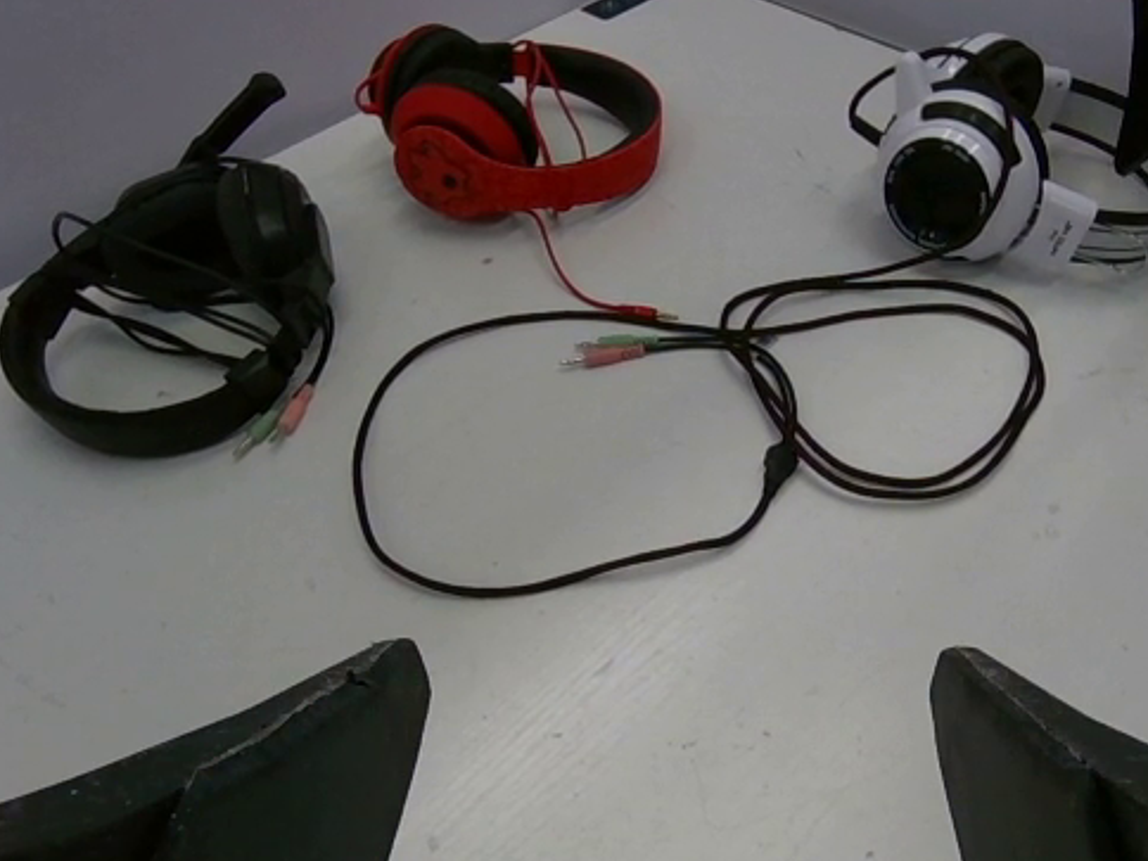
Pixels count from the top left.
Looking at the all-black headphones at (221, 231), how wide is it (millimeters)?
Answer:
183 mm or so.
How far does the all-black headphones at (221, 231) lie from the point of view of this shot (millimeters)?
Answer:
The camera is 537 mm from the all-black headphones at (221, 231).
